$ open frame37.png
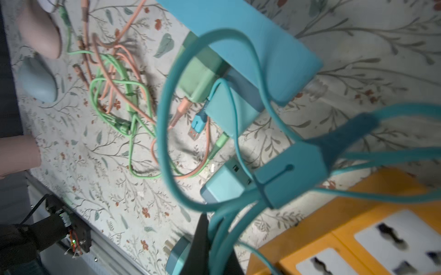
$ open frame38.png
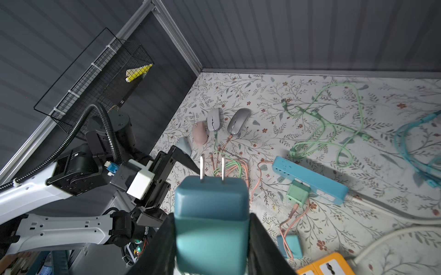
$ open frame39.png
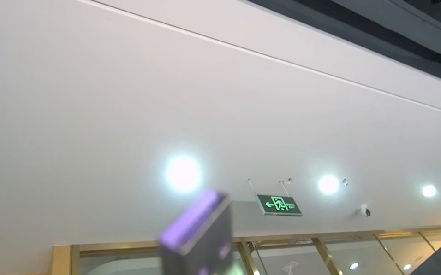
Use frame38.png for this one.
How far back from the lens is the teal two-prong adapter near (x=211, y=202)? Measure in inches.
Approx. 3.1 inches
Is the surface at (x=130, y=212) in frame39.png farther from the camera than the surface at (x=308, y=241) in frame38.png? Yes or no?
Yes
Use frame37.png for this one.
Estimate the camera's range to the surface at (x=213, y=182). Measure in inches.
Approx. 6.0 inches
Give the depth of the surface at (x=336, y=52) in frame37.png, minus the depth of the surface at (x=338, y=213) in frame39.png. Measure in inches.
-113.7 inches
